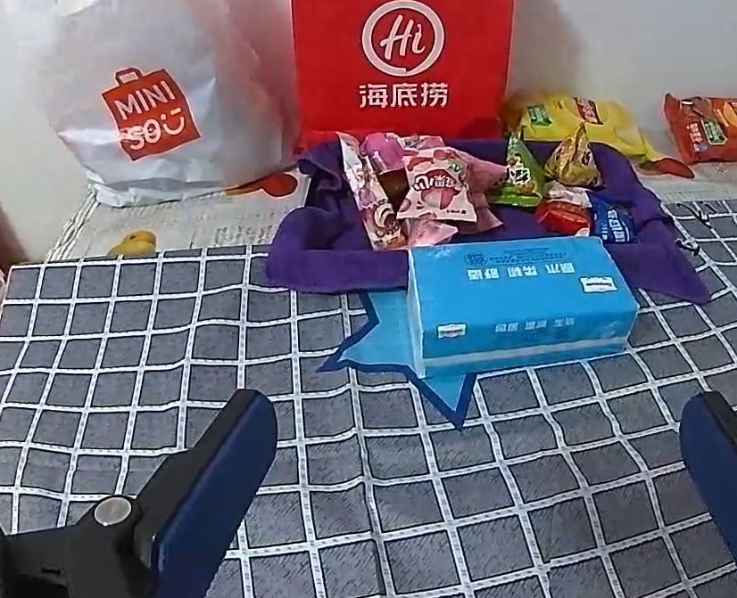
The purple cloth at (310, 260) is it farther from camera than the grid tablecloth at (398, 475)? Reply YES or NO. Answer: YES
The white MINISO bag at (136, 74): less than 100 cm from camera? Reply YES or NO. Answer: YES
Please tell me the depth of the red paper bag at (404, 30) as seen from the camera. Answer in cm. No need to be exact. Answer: Depth: 51 cm.
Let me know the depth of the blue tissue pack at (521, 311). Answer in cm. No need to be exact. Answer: The blue tissue pack at (521, 311) sits about 35 cm away.
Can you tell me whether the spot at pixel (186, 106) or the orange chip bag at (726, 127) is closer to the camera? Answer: The spot at pixel (186, 106) is nearer the lens.
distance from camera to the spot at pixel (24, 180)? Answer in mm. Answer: 722 mm or so.
